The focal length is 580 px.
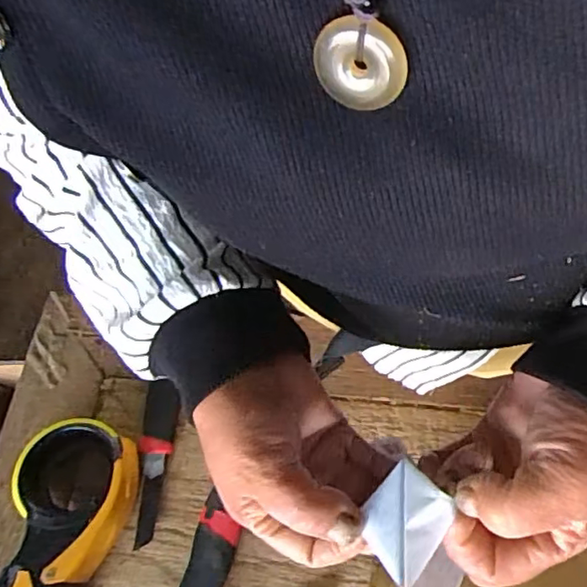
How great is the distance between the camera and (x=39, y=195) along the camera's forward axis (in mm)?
340

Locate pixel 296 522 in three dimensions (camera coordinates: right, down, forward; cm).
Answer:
(0.2, 10.3, 26.3)

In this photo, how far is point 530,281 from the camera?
26.1cm

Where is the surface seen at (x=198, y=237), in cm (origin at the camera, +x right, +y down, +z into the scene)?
(-5.0, -3.0, 32.4)

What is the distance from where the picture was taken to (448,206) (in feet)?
0.80

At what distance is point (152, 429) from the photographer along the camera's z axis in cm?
58.1

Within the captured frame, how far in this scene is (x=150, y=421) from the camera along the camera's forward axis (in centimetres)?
58.7

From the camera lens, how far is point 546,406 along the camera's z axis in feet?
0.78

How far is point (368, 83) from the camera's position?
17.9cm

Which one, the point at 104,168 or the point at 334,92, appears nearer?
the point at 334,92

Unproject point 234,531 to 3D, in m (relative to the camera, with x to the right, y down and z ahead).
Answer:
(-0.050, 0.212, 0.528)

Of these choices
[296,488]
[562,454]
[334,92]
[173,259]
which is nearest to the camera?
[334,92]

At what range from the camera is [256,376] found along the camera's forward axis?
0.30 m

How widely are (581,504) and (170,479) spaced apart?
42.9 cm

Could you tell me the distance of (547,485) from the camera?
0.22 m

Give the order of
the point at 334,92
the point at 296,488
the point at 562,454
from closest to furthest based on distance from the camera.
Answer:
1. the point at 334,92
2. the point at 562,454
3. the point at 296,488

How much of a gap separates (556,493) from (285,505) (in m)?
0.12

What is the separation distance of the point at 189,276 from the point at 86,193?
7.5 cm

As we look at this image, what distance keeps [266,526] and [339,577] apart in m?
0.27

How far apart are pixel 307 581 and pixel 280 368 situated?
30.2 cm

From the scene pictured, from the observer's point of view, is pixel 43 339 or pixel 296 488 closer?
pixel 296 488

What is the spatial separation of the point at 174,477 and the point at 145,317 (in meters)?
0.31

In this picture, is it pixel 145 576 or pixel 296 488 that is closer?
pixel 296 488
